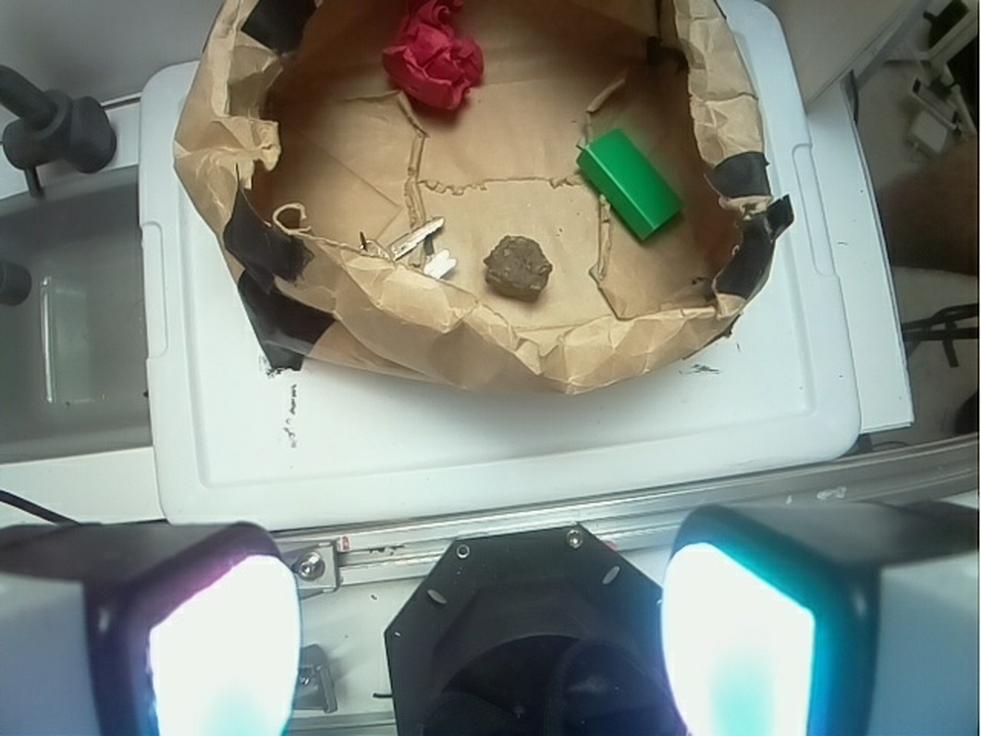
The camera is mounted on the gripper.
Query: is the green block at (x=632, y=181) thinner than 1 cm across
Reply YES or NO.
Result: NO
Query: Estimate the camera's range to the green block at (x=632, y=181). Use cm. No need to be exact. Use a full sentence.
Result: The green block at (x=632, y=181) appears at a camera distance of 28 cm.
